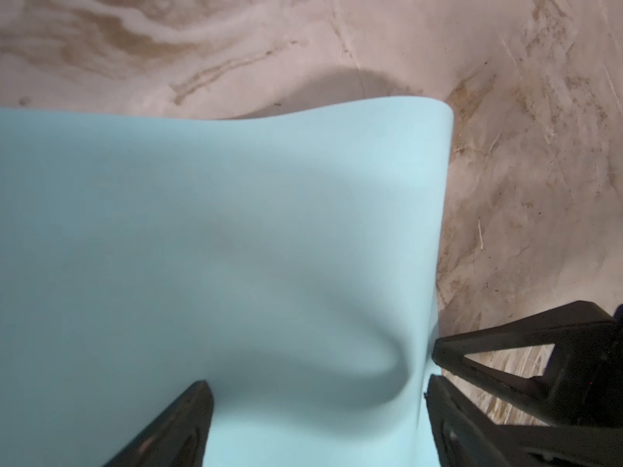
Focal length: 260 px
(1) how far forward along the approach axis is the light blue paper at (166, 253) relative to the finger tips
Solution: 0.018 meters
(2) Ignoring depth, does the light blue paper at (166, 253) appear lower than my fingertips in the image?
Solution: nope
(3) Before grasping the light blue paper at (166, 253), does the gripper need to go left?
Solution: yep
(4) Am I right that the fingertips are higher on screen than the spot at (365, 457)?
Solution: yep
